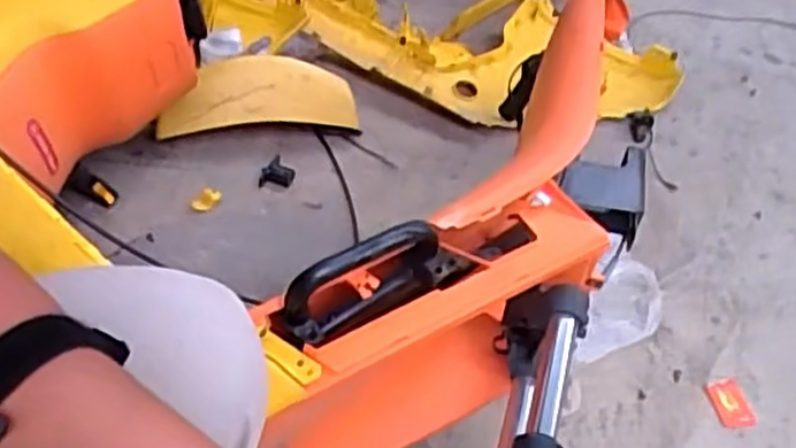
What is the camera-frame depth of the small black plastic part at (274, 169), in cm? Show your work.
Opposite edges: (260, 172), (295, 172)
True span parallel to the image plane ≈ 5.1 cm
Span in the image = 295 − 260 = 35 px
Focal length ≈ 820 px
Distance from the camera = focal length × true span ÷ span in the image = 820 × 5.1 ÷ 35 = 119.5 cm
